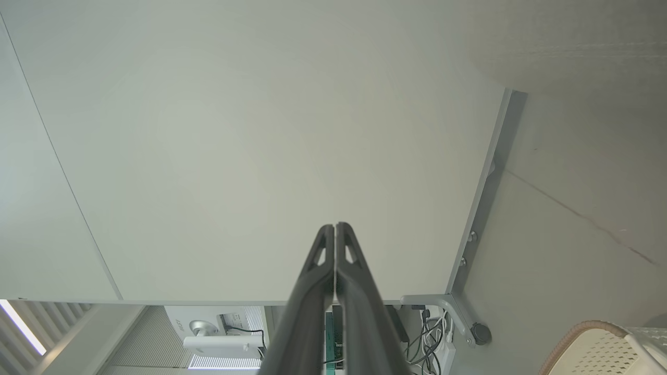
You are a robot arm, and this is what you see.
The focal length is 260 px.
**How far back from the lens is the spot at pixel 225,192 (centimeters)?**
66.5

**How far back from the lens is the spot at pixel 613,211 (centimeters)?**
44.0

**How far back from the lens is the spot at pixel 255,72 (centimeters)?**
56.2

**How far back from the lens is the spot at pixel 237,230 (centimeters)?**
71.4

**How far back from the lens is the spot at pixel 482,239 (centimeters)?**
78.0

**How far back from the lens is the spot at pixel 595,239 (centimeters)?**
46.8

